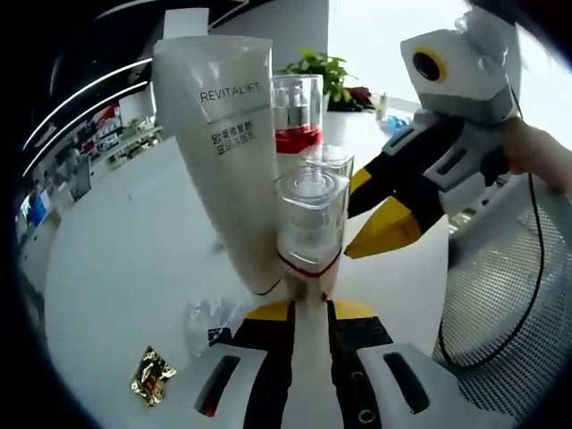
Operator: How far is the spot at pixel (432, 347) from me, looking through this camera?
a. 8.2 inches
b. 2.3 inches
c. 4.3 inches
Robot: c. 4.3 inches
Operator: What distance separates the white tube near (234, 170) from the camera?
a. 4.4 inches
b. 2.8 inches
c. 1.1 inches
d. 1.8 inches
Robot: b. 2.8 inches
Operator: Tell which is farther away: the plant near (317, 71) or the tall pump bottle near (297, 121).
a. the plant
b. the tall pump bottle
Robot: a. the plant
